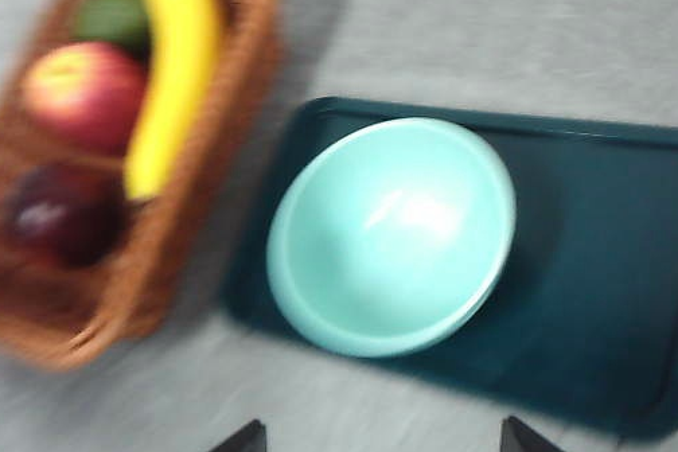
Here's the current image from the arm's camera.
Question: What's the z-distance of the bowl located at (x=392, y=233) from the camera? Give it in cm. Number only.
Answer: 35.1

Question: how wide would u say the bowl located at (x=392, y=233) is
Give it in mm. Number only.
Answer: 133

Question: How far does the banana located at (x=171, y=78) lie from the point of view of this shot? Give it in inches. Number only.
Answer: 15.0

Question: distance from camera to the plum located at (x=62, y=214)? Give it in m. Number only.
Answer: 0.374

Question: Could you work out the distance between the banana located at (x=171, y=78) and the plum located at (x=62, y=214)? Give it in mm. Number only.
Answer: 108

